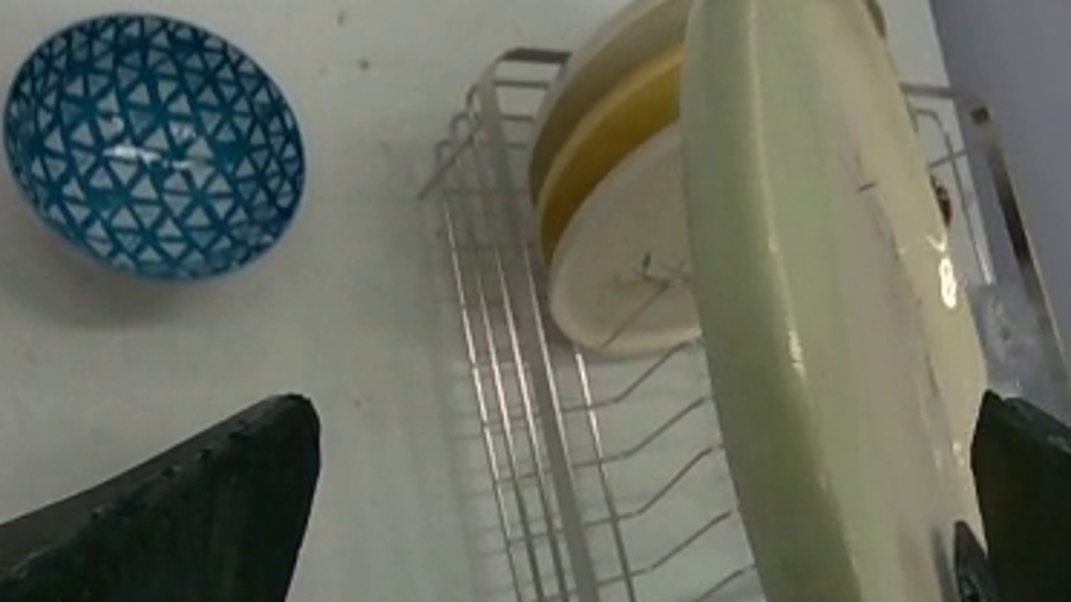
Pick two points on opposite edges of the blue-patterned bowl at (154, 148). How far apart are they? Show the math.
Real span ~ 10.6 cm
Opposite edges: (98, 258), (208, 37)
Span in pixels = sqrt((208 - 98)**2 + (258 - 37)**2) = 247 px
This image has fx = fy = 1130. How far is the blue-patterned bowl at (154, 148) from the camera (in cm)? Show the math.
Depth = focal length * real span / span in pixels = 1130 * 10.6 / 247 = 48.5 cm
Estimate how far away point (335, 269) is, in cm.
55.0
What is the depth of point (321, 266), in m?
0.545
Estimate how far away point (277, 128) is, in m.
0.498
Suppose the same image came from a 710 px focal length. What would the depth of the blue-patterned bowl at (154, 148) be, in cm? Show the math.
Depth = focal length * real span / span in pixels = 710 * 10.6 / 247 = 30.5 cm
